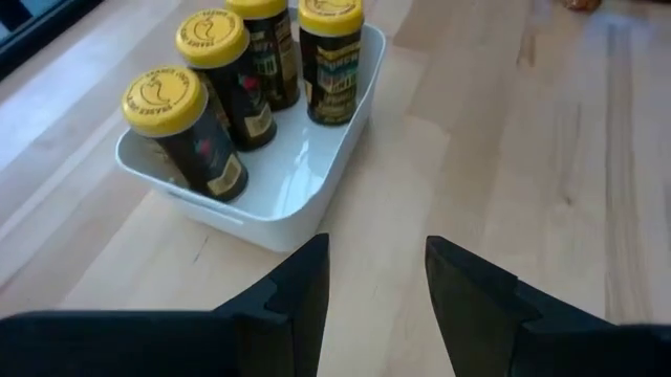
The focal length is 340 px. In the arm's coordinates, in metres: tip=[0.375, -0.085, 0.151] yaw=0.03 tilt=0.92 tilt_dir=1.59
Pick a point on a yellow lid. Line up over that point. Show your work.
Yellow lid: pixel (164, 100)
Where the gripper would land: (350, 337)
Gap right in the picture ≈ -0.113 m
Gap up in the picture ≈ 0.109 m
Picture right, in the arm's axes = (cos(yaw), sin(yaw)) = (cos(0.03), sin(0.03)) = (1.000, 0.030)
Picture up, in the arm's axes = (-sin(yaw), cos(yaw)) = (-0.030, 1.000)
Move = gap right * picture right + gap up * picture up = -0.113 * (1.000, 0.030) + 0.109 * (-0.030, 1.000) = (-0.116, 0.106) m
Target = tip + move = (0.375, -0.085) + (-0.116, 0.106) = (0.259, 0.021) m
Length of the move = sqrt((-0.116)^2 + 0.106^2) = 0.157 m
Lined up to begin with (within 0.02 m)? 0.157 >= 0.02, so no
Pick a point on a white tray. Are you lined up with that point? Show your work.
White tray: pixel (266, 205)
Where the gripper would land: (350, 337)
Gap right in the picture ≈ -0.069 m
Gap up in the picture ≈ 0.101 m
Picture right, in the arm's axes = (cos(yaw), sin(yaw)) = (cos(0.03), sin(0.03)) = (1.000, 0.030)
Picture up, in the arm's axes = (-sin(yaw), cos(yaw)) = (-0.030, 1.000)
Move = gap right * picture right + gap up * picture up = -0.069 * (1.000, 0.030) + 0.101 * (-0.030, 1.000) = (-0.072, 0.099) m
Target = tip + move = (0.375, -0.085) + (-0.072, 0.099) = (0.303, 0.014) m
Length of the move = sqrt((-0.072)^2 + 0.099^2) = 0.122 m
Lined up (within 0.02 m)? 0.122 >= 0.02, so no
